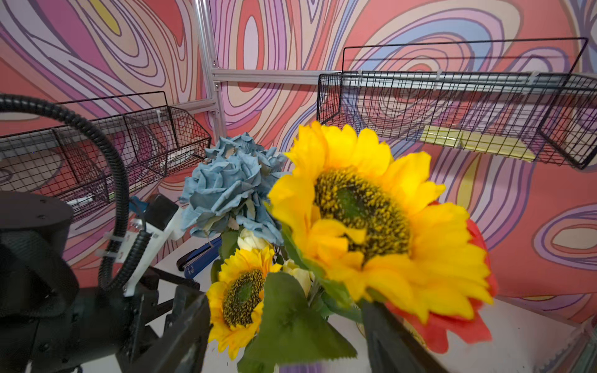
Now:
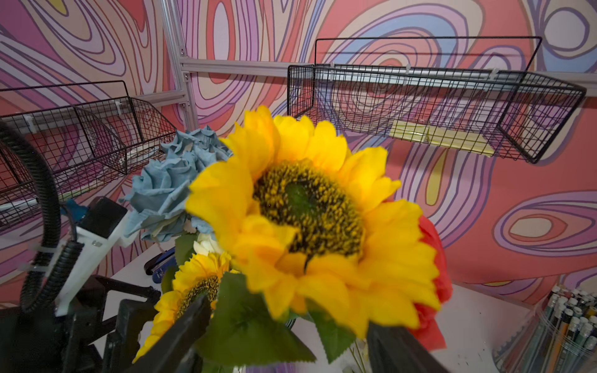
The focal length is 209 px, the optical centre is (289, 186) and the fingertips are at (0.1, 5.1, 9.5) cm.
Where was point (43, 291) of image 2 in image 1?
[121, 272]
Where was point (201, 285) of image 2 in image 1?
[245, 277]
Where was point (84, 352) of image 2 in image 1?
[146, 329]
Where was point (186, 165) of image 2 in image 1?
[233, 168]
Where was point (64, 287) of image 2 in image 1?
[135, 271]
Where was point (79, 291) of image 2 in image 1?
[142, 276]
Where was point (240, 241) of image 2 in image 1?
[311, 241]
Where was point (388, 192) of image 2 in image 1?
[433, 196]
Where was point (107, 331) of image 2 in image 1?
[162, 313]
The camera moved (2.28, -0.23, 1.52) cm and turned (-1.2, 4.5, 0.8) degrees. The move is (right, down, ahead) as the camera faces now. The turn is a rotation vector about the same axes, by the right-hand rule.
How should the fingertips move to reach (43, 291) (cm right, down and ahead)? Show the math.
Same point in image 1: (121, 272)
Lens distortion: small
Corrected for the turn = (121, 272) rotated by (1.2, -4.5, -0.8) degrees = (95, 275)
Parallax in x = 95 - 43 = 52 px
Pixels from centre = 95 - 289 = -194 px
Depth = (focal length × move right - pixels from centre × move ahead) / parallax = (209 × 2.28 - (-194) × 1.52) / 52 = (476.52 - (-294.88)) / 52 = 771.4 / 52 = 14.8 cm
Right of the camera ≈ -17.5 cm
Down from the camera ≈ 7.0 cm
Offset = (right, down, depth) - fingertips = (-17.5, 7.0, 14.8) - (0.1, 5.1, 9.5) = (-17.6, 1.9, 5.3) cm
If I closed now, would that point be between the fingertips? no
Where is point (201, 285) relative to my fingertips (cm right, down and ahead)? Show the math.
Same point in image 1: (245, 277)
Lens distortion: small
Corrected for the turn = (245, 277) rotated by (1.2, -4.5, -0.8) degrees = (229, 274)
Parallax in x = 229 - 201 = 28 px
Pixels from centre = 229 - 289 = -60 px
Depth = (focal length × move right - pixels from centre × move ahead) / parallax = (209 × 2.28 - (-60) × 1.52) / 28 = (476.52 - (-91.2)) / 28 = 567.72 / 28 = 20.3 cm
Right of the camera ≈ -8.6 cm
Down from the camera ≈ 9.0 cm
Offset = (right, down, depth) - fingertips = (-8.6, 9.0, 20.3) - (0.1, 5.1, 9.5) = (-8.7, 3.9, 10.8) cm
If I closed now, would that point be between the fingertips? no
